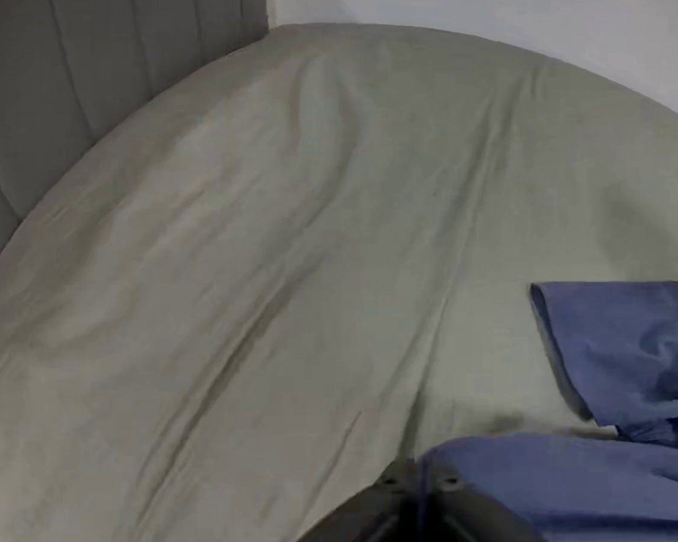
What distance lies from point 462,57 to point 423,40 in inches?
5.54

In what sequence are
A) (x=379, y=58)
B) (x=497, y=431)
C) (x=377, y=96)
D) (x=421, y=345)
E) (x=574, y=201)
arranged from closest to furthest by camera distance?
(x=497, y=431), (x=421, y=345), (x=574, y=201), (x=377, y=96), (x=379, y=58)

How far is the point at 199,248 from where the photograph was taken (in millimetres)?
252

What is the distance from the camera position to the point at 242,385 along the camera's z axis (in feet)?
0.593

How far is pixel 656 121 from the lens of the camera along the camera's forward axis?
0.463 m

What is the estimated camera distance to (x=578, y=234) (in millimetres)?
236

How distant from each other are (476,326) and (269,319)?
0.127m

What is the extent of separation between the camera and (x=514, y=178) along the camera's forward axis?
0.285 metres

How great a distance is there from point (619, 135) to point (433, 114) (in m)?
0.312

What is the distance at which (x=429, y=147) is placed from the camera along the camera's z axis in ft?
1.042

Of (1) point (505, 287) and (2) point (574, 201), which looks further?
(2) point (574, 201)

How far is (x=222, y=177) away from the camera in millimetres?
309

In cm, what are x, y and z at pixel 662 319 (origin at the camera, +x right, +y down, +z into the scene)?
(23.1, 2.6, 16.5)

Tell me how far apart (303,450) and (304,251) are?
0.436 ft

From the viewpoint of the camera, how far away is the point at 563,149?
32.6cm

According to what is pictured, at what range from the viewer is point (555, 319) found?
0.611 ft

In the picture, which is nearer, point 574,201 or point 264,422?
point 264,422

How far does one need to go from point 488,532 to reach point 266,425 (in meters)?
0.134

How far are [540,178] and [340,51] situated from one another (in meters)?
0.469

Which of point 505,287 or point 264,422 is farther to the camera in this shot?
point 505,287

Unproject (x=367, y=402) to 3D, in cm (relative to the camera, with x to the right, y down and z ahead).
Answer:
(1.3, 6.8, 16.8)

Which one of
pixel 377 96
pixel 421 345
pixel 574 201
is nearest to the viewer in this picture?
pixel 421 345

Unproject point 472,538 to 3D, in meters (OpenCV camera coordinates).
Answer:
(0.027, 0.059, 0.054)
